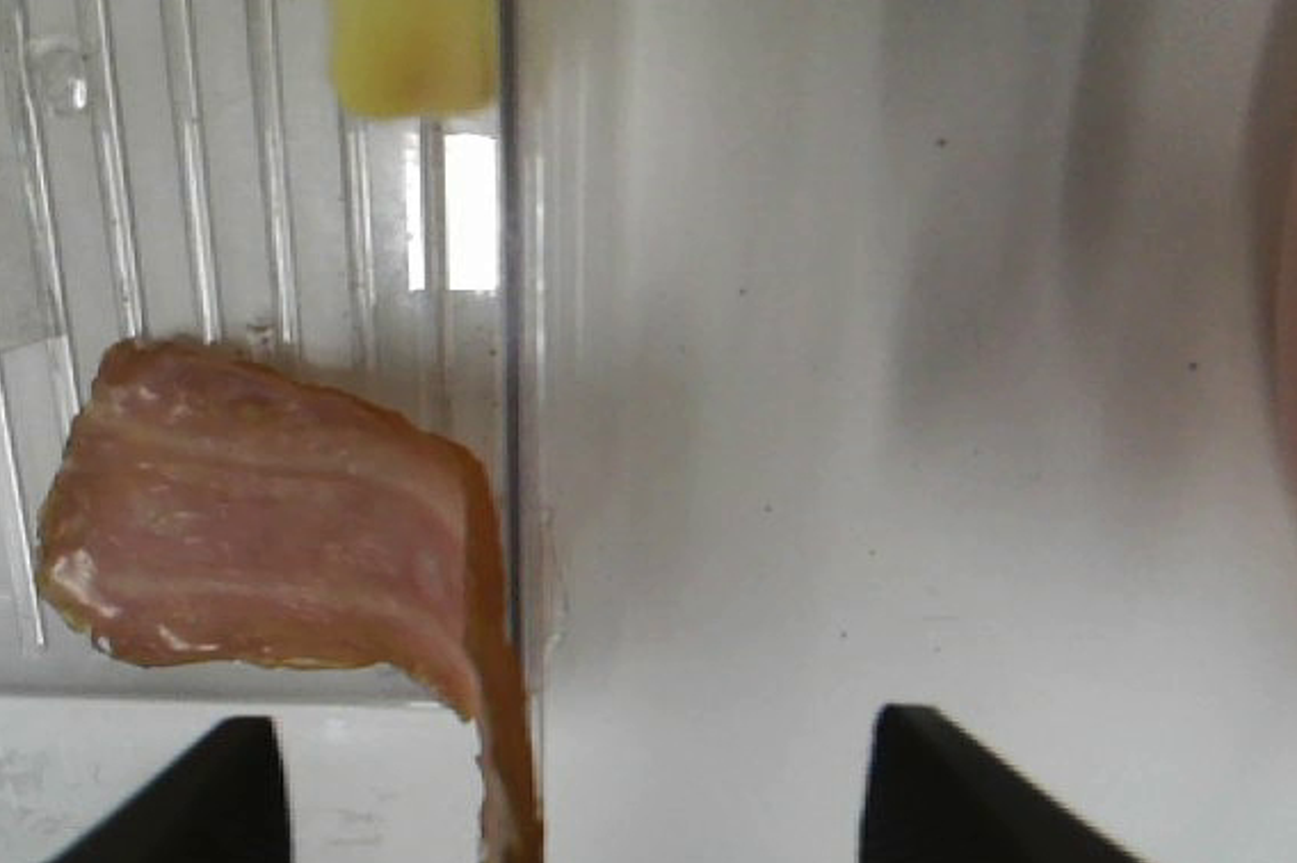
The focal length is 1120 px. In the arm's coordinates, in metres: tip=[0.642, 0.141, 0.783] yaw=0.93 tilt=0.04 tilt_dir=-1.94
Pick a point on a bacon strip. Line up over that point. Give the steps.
Bacon strip: pixel (243, 512)
Going straight down, the gripper lands at: (570, 792)
Gap right in the picture ≈ -0.049 m
Gap up in the picture ≈ 0.011 m
Picture right, in the arm's axes = (cos(yaw), sin(yaw)) = (cos(0.93), sin(0.93)) = (0.598, 0.802)
Picture up, in the arm's axes = (-sin(yaw), cos(yaw)) = (-0.802, 0.598)
Move = gap right · picture right + gap up · picture up = -0.049 · (0.598, 0.802) + 0.011 · (-0.802, 0.598) = (-0.038, -0.033) m
Goal = tip + move = (0.642, 0.141) + (-0.038, -0.033) = (0.604, 0.108) m
Distance to move = √((-0.038)² + (-0.033)²) = 0.050 m
Already lined up (within 0.02 m)? 0.050 ≥ 0.02, so no
